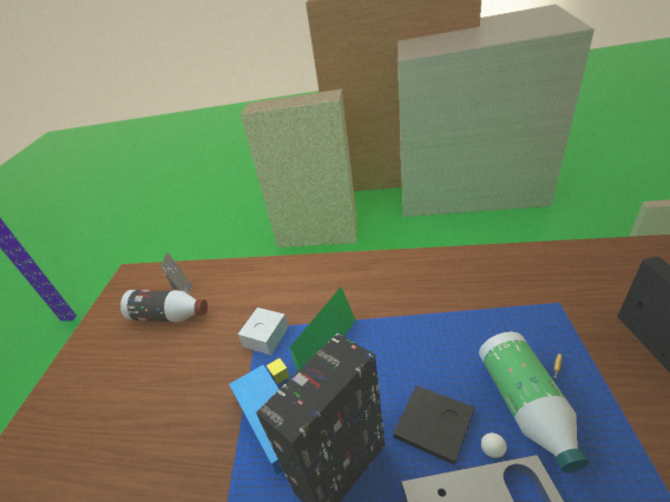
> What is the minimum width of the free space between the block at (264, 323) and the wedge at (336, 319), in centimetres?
7cm
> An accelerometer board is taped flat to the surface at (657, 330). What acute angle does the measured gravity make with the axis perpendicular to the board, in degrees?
90 deg
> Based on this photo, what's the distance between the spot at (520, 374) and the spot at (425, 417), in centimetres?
13cm
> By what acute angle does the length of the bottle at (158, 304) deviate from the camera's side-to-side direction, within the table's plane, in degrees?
9 deg
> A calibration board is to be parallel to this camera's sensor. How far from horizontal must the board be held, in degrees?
52 deg
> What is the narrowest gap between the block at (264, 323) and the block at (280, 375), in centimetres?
4cm
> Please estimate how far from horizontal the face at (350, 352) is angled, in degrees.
0 deg
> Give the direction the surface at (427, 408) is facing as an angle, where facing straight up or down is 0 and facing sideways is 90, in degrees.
0 deg
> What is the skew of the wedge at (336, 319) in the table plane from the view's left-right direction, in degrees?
58 deg
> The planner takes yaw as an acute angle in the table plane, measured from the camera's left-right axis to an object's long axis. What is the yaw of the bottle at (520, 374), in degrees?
80 deg
